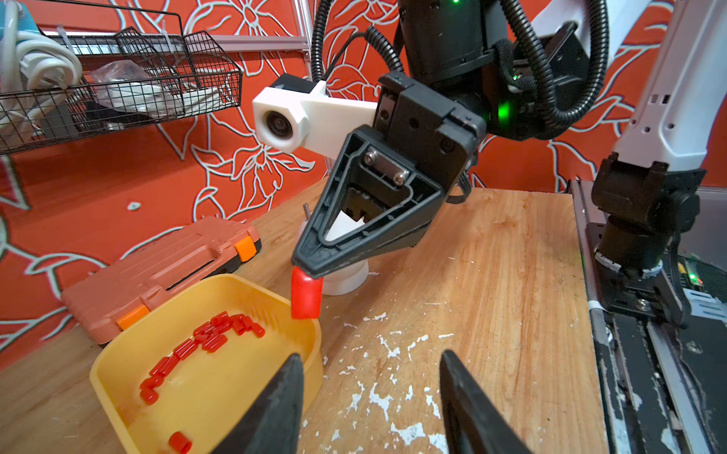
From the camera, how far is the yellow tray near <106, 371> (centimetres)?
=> The camera is 28.2 cm from the yellow tray near <106, 371>.
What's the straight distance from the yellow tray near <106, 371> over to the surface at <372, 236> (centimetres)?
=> Somewhere around 36.2 cm.
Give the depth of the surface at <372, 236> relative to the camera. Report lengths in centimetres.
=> Roughly 13.0 cm.
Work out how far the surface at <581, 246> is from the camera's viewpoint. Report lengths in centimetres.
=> Approximately 41.6 cm.
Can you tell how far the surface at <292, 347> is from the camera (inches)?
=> It's roughly 13.0 in from the lens.
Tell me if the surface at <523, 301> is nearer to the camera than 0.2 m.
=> Nope
